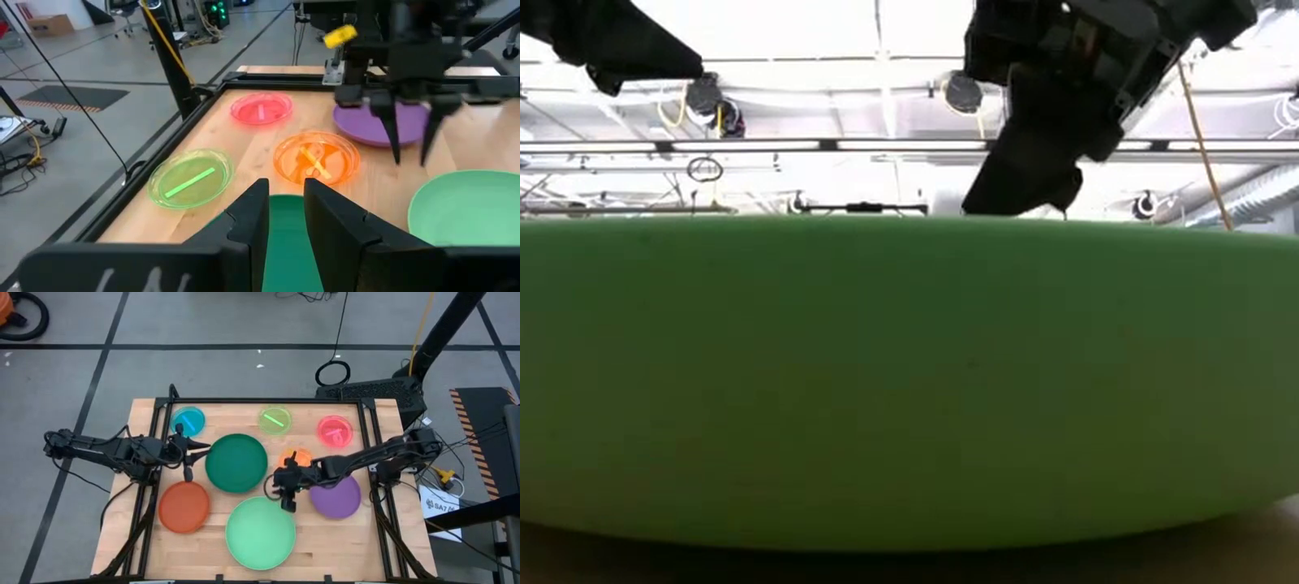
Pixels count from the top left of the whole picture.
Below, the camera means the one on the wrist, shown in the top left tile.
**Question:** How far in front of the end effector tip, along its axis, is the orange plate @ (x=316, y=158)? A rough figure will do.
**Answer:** Approx. 37 centimetres

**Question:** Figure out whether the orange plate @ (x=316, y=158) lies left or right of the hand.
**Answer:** Right

